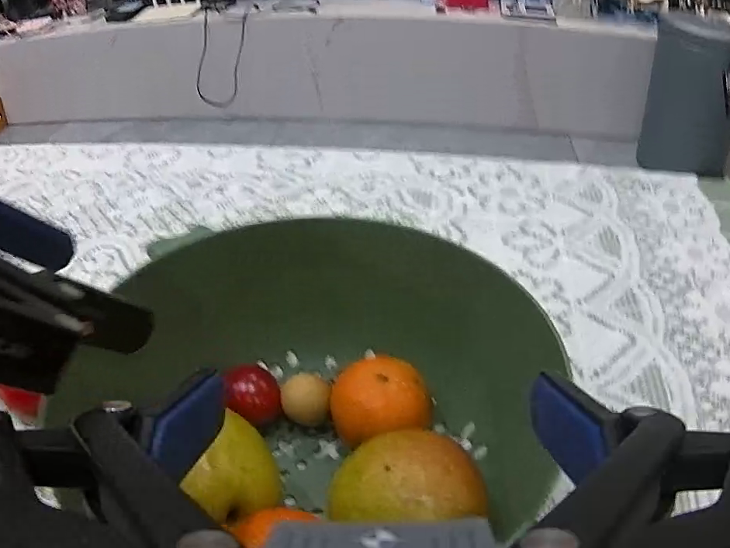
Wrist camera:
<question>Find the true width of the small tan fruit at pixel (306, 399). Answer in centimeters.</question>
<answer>I'd say 2.3cm.</answer>
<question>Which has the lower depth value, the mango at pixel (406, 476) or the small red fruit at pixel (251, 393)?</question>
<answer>I'd say the mango.</answer>
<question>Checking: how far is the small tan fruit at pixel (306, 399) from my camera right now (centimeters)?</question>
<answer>Maybe 26.3cm.</answer>
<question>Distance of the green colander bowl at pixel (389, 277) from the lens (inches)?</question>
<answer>It's roughly 11.1in from the lens.</answer>
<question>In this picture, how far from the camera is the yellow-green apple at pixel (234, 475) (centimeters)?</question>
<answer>The yellow-green apple at pixel (234, 475) sits about 19.4cm away.</answer>
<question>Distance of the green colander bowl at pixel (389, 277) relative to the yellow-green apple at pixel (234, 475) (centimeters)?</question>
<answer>Roughly 12.5cm.</answer>
